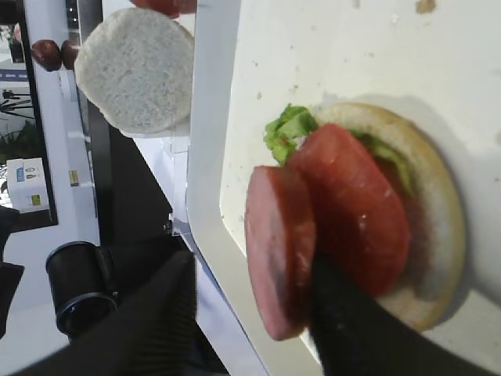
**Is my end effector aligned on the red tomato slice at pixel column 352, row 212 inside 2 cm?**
no

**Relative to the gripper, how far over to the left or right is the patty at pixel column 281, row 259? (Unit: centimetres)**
right by 0.8 cm

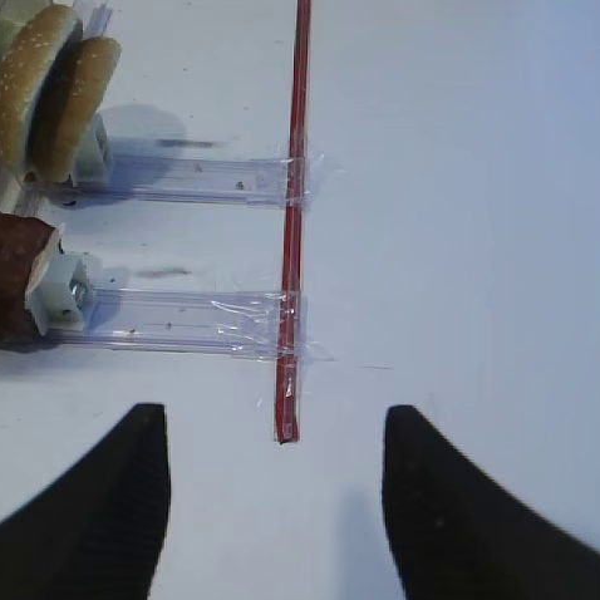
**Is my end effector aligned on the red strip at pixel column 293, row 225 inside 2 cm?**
no

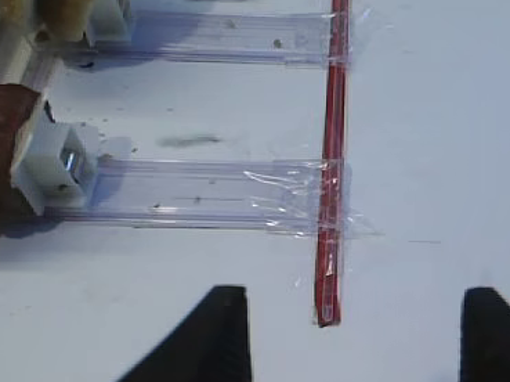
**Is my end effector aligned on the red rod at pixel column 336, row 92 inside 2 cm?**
no

